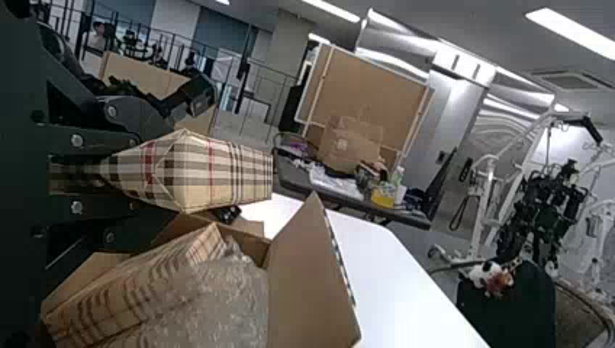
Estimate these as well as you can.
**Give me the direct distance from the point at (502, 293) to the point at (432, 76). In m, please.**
4.19 metres.

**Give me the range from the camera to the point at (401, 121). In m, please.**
3.72 metres.

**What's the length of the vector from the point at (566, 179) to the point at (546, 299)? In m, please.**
2.02 metres.

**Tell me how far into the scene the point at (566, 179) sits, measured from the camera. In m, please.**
2.54 metres.

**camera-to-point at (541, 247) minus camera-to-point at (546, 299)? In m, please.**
1.65 metres.

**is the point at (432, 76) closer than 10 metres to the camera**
Yep.

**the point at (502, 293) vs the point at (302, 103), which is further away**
The point at (302, 103).

